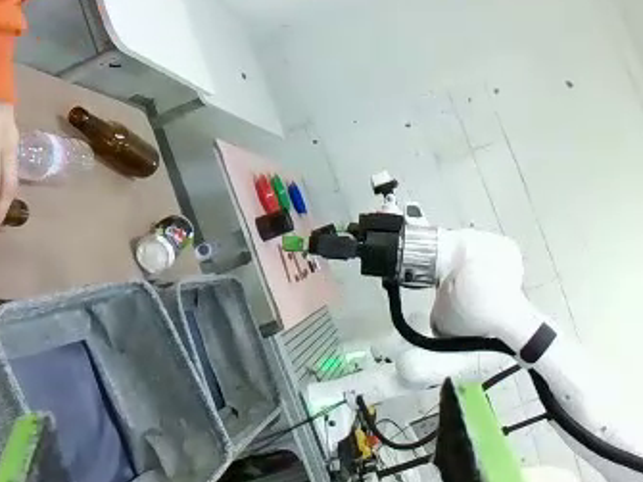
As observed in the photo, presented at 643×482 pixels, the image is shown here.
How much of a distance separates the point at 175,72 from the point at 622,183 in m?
2.86

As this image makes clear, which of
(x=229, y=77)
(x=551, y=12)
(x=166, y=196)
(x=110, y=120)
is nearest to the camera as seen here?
(x=110, y=120)

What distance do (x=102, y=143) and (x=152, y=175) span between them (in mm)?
198

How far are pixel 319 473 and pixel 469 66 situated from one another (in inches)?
100.65

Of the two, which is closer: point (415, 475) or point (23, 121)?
point (23, 121)

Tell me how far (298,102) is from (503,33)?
125.6cm

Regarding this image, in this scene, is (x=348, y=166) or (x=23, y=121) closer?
(x=23, y=121)

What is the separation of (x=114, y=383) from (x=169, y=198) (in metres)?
0.49

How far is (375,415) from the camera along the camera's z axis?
2659 mm

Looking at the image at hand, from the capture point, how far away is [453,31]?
3.77m

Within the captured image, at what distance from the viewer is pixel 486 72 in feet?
12.30

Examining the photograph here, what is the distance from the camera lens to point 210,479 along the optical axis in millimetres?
639

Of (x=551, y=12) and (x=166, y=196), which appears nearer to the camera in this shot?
(x=166, y=196)

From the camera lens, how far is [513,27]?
12.114ft

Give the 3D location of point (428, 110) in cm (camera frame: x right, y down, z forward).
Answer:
(61.3, -72.6, 384.2)

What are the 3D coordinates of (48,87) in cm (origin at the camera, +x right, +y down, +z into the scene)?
(-35.6, -20.4, 85.3)

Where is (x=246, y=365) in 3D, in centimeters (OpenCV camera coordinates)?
(-11.4, 19.4, 106.5)

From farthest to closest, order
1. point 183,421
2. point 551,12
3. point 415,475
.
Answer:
point 551,12 > point 415,475 > point 183,421

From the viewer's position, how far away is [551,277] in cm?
370.2

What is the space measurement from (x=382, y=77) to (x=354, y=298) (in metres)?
1.25

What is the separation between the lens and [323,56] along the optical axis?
12.967 feet

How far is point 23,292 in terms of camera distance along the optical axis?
64.6 centimetres

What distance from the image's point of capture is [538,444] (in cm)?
351.1
